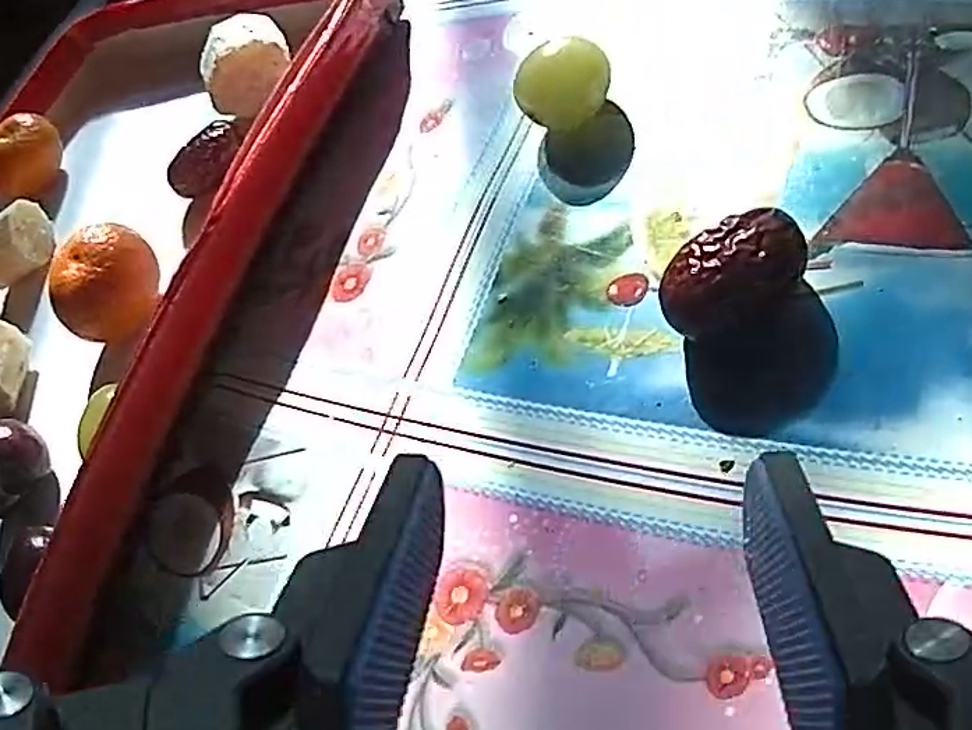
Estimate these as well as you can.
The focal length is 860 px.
Using screen coordinates where y increases downward, is the dy needed to move a cursor from the red date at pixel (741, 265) to the green grape at pixel (564, 83) negative or positive?
Negative
Which side of the green grape at pixel (564, 83), right or left in the camera view, faces away from the red date?
Left
Were this image turned on its side counterclockwise, would the green grape at pixel (564, 83) be shown above or below the red date?
Below
When a scanner sweeps this picture from top to bottom, does it reach the red date earlier than the green grape at pixel (564, 83)?
No
